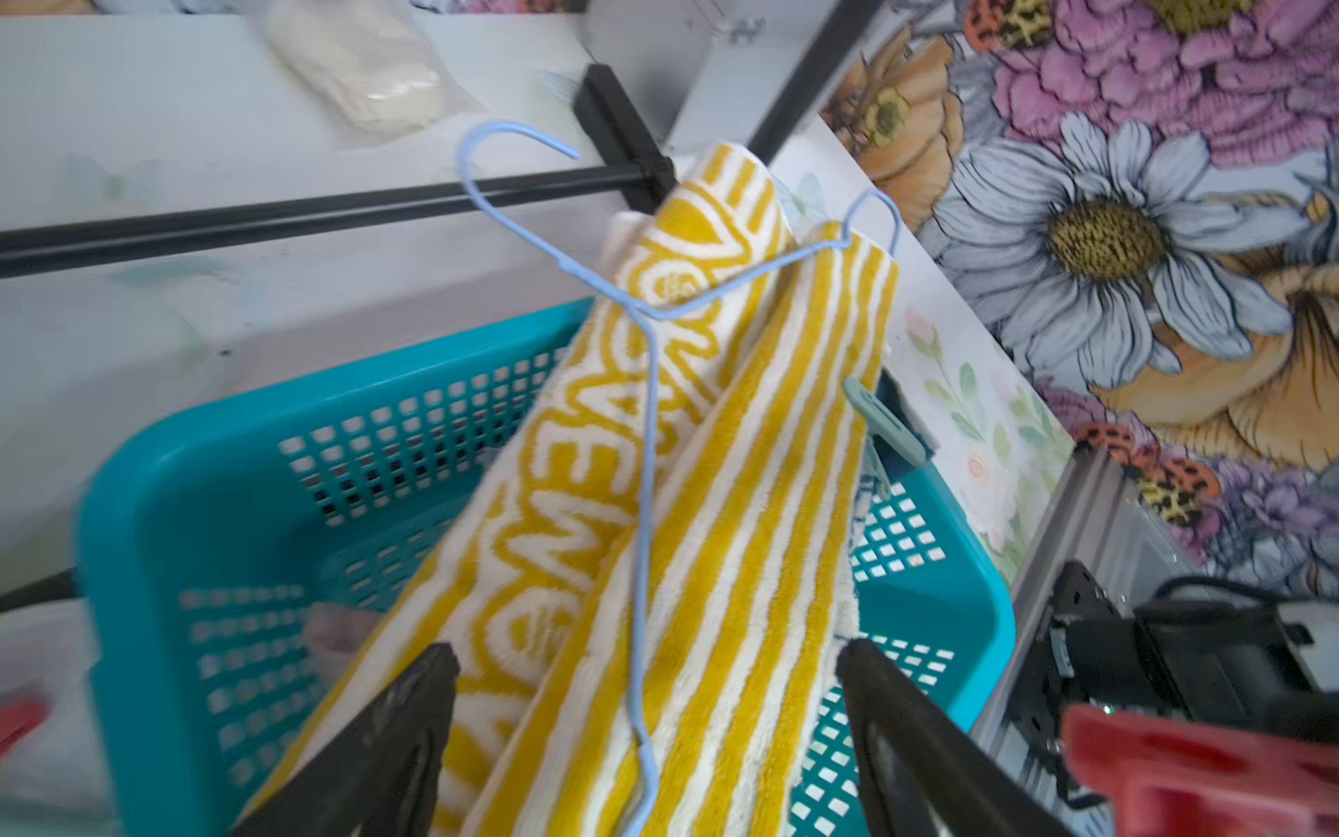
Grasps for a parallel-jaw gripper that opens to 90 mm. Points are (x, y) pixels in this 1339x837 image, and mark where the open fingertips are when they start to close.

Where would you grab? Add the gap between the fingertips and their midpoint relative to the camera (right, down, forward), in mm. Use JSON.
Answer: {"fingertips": [[476, 116], [494, 160]], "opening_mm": 45, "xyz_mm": [-141, -208, 392]}

